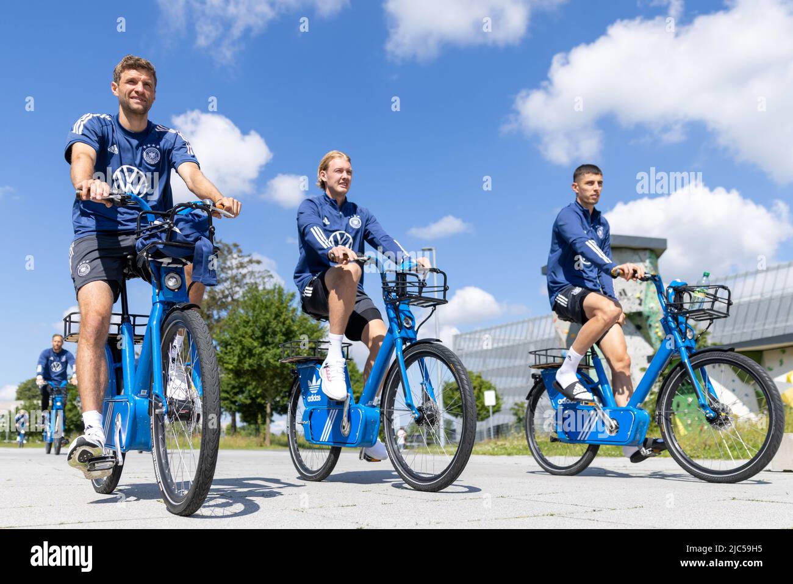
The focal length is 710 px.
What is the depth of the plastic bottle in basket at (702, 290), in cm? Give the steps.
Endpoints: (705, 271), (697, 309)
Real size: about 27.6 cm
Apparent size = sqrt((705 - 697)^2 + (309 - 271)^2) = 39 px
Depth = focal length * real size / apparent size = 710 * 27.6 / 39 = 502.5 cm
